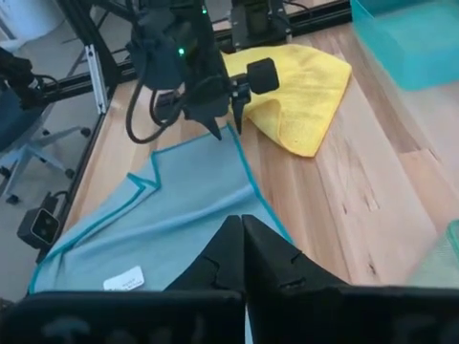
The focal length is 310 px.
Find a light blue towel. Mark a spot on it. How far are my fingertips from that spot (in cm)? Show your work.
Where the fingertips would meet: pixel (237, 227), depth ≈ 10.9 cm
Light blue towel: pixel (150, 229), depth ≈ 43.3 cm
Ahead = object depth - fingertip depth = 43.3 - 10.9 = 32.4 cm
Right of the fingertips ≈ -8.9 cm
Down from the fingertips ≈ 5.8 cm
Straight-line distance = √(ahead² + right² + down²) = √(32.4² + (-8.9)² + 5.8²) = 34.1 cm
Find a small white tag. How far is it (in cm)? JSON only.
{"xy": [126, 281], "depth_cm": 39.0}
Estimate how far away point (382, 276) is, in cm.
31.1
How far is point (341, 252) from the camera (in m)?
0.338
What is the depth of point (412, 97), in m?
0.452
